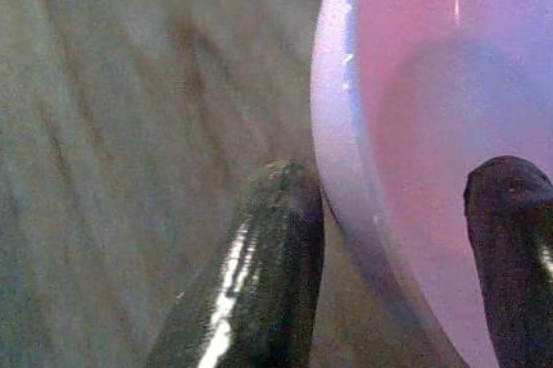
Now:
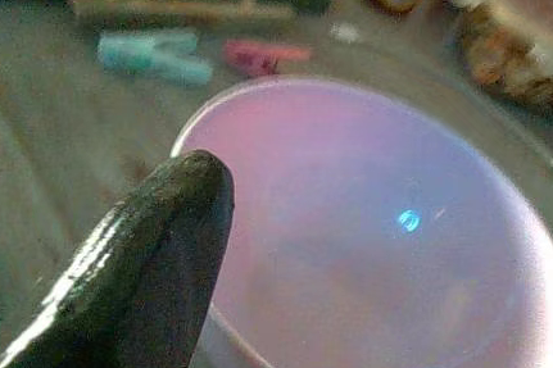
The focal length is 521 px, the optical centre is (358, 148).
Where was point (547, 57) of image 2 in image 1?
out of view
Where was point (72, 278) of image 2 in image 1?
on the gripper
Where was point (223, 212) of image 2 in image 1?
on the gripper
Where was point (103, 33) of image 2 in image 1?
out of view
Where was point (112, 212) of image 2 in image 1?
on the gripper
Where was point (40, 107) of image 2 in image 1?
out of view
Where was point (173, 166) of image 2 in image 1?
on the gripper
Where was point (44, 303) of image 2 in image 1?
on the gripper
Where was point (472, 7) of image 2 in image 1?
out of view
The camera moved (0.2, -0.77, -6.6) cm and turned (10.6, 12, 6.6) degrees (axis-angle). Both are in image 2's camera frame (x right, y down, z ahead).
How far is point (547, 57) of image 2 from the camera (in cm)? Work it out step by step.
Match in image 1: out of view, so can't triangulate
Estimated depth ≈ 36.5 cm
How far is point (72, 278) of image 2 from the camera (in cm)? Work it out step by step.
Match in image 1: it moves with the camera, so can't triangulate
Estimated depth ≈ 6.0 cm
